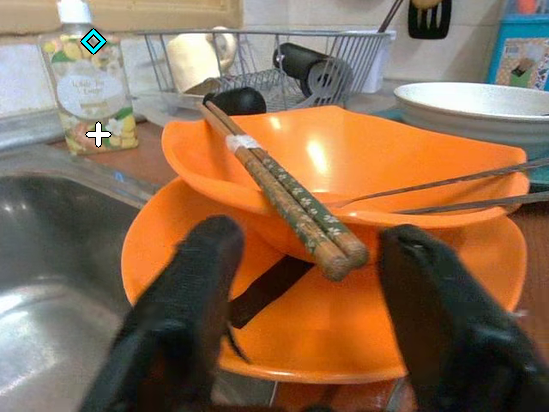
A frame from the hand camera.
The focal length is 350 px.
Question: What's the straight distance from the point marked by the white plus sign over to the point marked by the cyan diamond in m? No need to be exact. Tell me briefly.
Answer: roughly 0.09 metres

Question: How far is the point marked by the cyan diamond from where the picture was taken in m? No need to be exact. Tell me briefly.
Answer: About 0.34 metres from the camera.

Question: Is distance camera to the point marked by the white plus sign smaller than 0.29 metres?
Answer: No.

